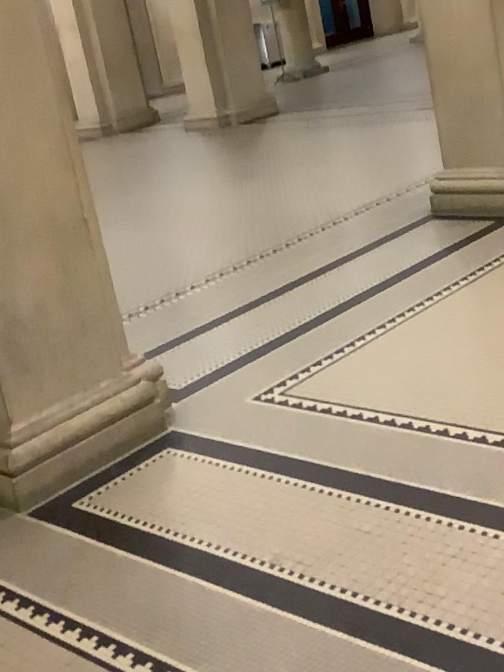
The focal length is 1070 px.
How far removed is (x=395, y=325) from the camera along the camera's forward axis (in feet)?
16.2

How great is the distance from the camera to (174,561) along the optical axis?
338 cm

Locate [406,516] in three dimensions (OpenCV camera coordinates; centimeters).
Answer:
(48, 56, 336)

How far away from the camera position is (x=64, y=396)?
420 centimetres

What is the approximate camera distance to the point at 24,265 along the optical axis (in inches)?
159

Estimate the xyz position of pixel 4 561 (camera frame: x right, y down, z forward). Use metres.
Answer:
(-0.81, 0.74, 3.60)

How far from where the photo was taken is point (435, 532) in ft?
10.6

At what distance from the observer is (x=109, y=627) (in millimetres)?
3106

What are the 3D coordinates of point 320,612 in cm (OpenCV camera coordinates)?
(19, 74, 296)

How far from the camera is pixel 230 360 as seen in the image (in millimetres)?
4862

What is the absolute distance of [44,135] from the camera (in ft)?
13.4

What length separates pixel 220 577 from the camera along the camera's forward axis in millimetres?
3240
